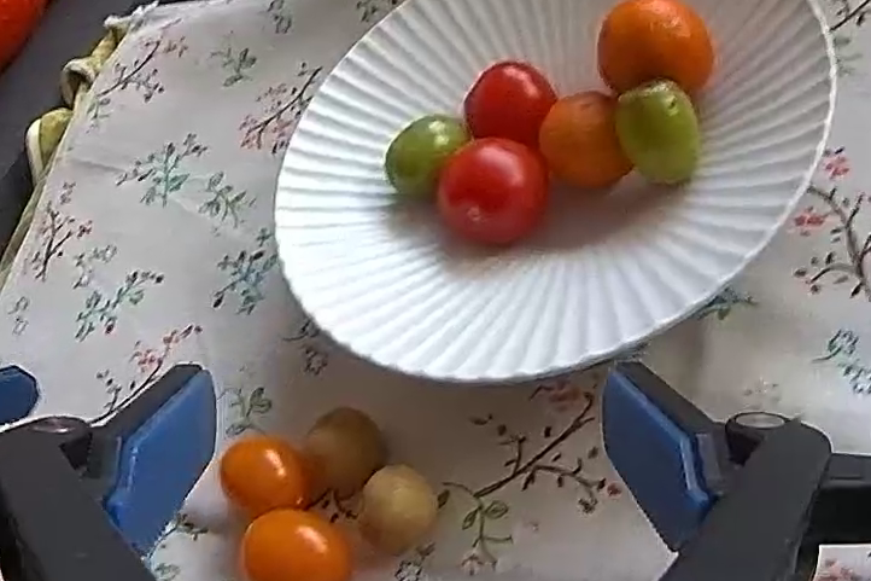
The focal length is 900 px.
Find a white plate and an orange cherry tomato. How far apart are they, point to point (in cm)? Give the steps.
White plate: at (612, 268), depth ≈ 28.5 cm
Orange cherry tomato: at (297, 557), depth ≈ 26.4 cm
Difference across the image ≈ 13.6 cm
Depth difference = 28.5 - 26.4 = 2.1 cm
Total distance = √(difference across the image² + depth difference²) = √(13.6² + 2.1²) = 13.8 cm
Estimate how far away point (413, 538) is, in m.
0.27
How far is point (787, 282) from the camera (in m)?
0.27
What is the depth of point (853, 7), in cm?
33.2
